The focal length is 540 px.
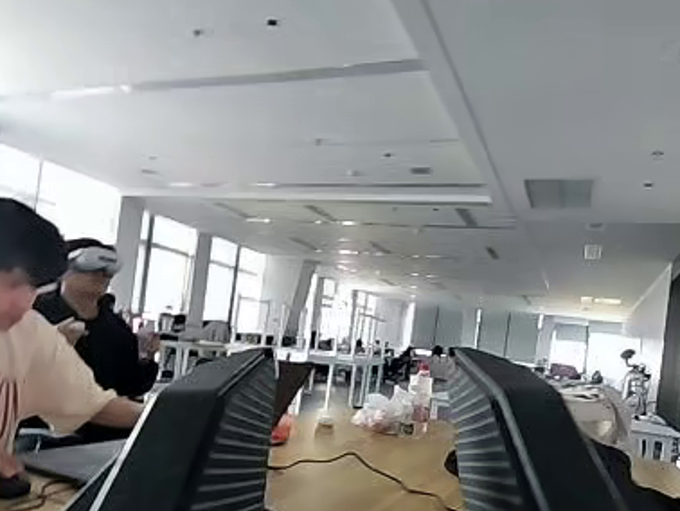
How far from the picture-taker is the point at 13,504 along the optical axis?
2.187 ft

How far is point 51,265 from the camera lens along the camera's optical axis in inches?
38.11

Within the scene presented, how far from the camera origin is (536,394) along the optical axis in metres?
0.069

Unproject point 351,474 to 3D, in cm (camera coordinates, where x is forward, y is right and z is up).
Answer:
(104.2, 2.2, -43.5)

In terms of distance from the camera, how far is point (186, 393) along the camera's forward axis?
0.238 feet

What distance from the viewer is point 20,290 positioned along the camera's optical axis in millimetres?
934

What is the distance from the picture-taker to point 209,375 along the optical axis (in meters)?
0.077

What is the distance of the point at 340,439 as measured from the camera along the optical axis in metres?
1.354

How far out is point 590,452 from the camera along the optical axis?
0.061 meters

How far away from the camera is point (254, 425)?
7.8cm
